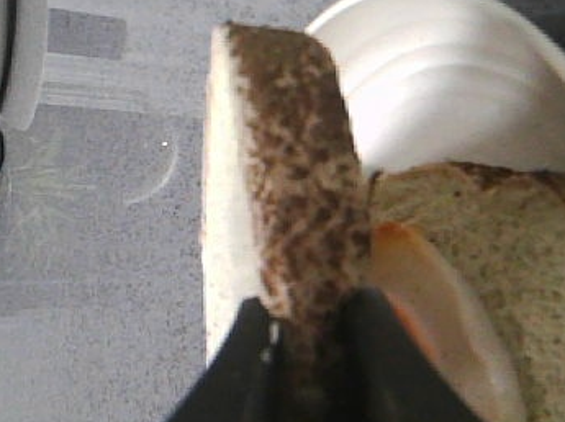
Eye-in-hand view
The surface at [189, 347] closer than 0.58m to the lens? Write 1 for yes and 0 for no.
1
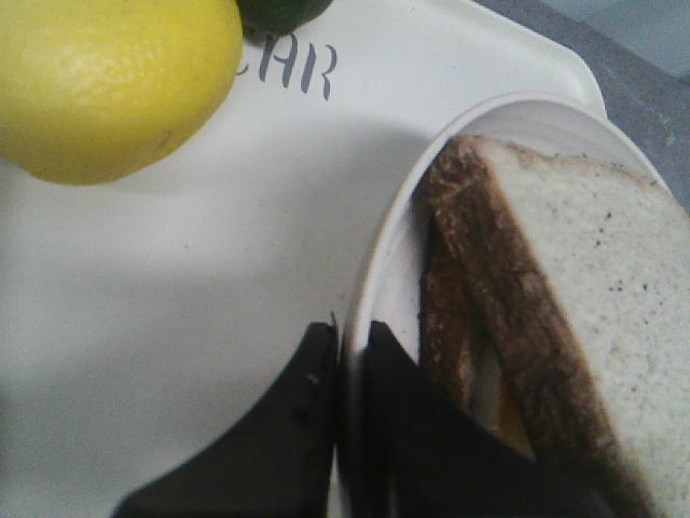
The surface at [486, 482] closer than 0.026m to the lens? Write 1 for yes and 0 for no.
0
